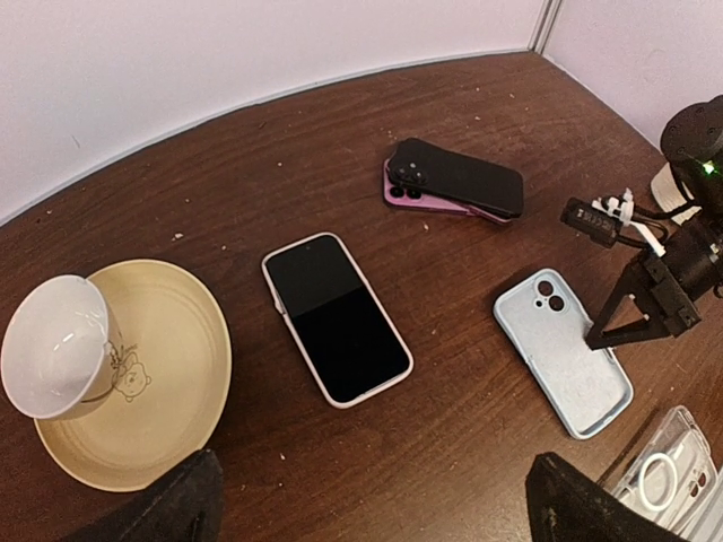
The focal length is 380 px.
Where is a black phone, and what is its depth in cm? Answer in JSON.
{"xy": [425, 168], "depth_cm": 38.9}
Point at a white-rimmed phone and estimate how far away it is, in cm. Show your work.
Position in the image: (355, 352)
Opposite edges: (294, 339), (376, 295)
Apparent span = √((376 − 294)² + (339 − 295)²) = 93 px
True span ≈ 7.7 cm
Depth = focal length × true span ÷ apparent span = 380 × 7.7 ÷ 93 = 31.5 cm
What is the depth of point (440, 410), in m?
0.29
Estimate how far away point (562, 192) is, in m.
0.43
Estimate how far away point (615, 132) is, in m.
0.53
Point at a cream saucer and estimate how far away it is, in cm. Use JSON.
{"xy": [162, 411], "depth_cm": 26.1}
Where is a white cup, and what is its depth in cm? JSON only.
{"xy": [59, 372], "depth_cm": 24.3}
